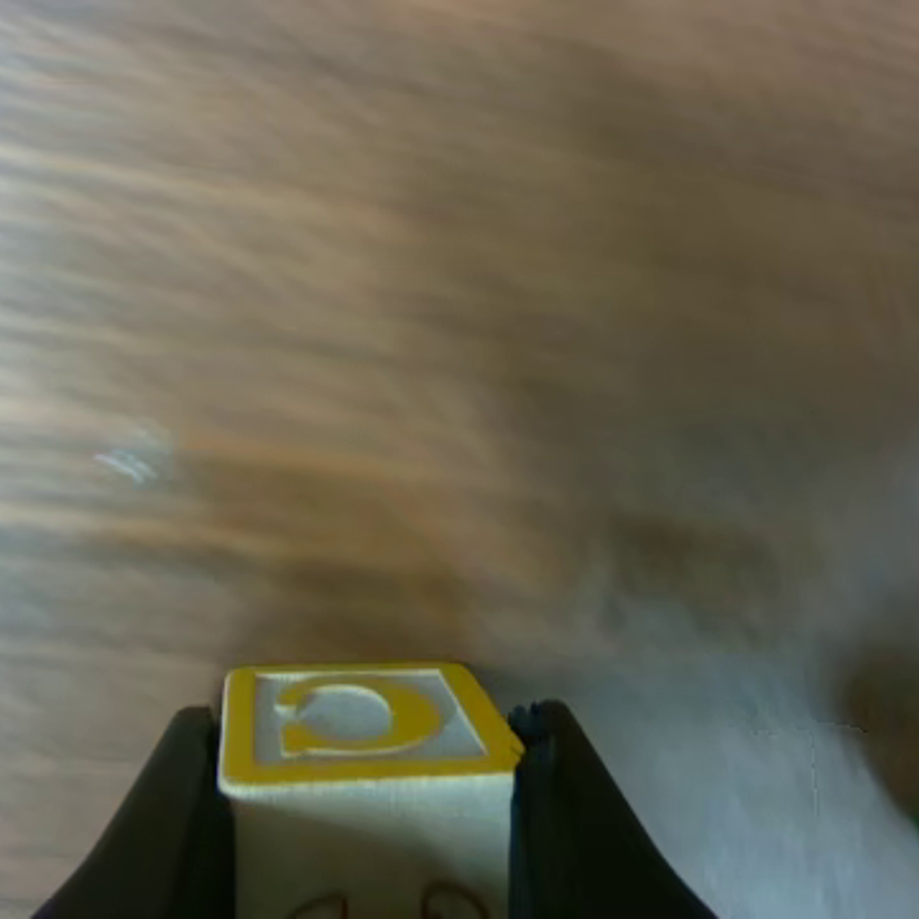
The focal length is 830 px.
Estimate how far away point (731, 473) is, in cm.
10.3
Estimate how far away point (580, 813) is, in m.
0.069
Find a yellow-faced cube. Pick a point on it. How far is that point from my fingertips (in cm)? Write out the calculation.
Where the fingertips would meet: at (373, 755), depth ≈ 9.5 cm
Yellow-faced cube: at (368, 749), depth ≈ 7.9 cm
Forward = object depth − fingertip depth = 7.9 − 9.5 = -1.6 cm
Right of the fingertips ≈ 0.0 cm
Down from the fingertips ≈ -0.6 cm
Distance = √(forward² + right² + down²) = √((-1.6)² + 0.0² + (-0.6)²) = 1.7 cm
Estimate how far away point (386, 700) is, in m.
0.090
